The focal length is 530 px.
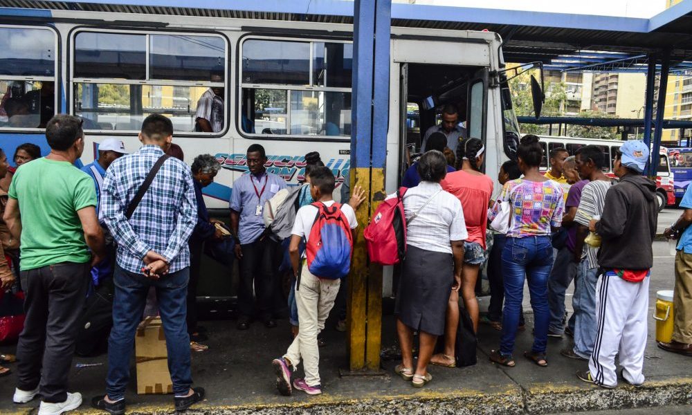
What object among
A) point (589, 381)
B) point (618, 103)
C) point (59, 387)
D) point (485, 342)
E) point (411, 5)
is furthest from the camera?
point (618, 103)

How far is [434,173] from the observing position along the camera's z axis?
4035 mm

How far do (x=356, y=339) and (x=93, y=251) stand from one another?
6.80ft

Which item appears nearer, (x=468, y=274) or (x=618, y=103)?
(x=468, y=274)

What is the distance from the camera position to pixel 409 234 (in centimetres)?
409

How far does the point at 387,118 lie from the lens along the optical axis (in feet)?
13.7

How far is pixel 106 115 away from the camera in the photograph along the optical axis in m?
5.50

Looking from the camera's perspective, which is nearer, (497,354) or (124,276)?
(124,276)

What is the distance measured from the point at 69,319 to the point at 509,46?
11.6 m

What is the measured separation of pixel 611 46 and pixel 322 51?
33.8 ft

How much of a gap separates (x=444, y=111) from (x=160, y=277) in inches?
165

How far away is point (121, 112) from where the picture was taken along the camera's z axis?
5.50m

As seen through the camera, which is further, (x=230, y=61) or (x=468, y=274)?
(x=230, y=61)

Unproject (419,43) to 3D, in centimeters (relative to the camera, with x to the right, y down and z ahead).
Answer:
(81, -181, 582)

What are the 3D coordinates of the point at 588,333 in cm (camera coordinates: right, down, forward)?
(220, 114, 478)

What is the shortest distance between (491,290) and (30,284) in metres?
4.38

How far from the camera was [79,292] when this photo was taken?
11.7 feet

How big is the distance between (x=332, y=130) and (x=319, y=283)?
93.3 inches

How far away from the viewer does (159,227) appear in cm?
354

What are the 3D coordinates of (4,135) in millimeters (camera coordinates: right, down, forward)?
(-3485, -738, 5383)

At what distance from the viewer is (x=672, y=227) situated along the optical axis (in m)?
5.04

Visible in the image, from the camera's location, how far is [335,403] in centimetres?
379

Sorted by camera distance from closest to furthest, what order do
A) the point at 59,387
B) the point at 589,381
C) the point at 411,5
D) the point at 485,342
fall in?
the point at 59,387 < the point at 589,381 < the point at 485,342 < the point at 411,5
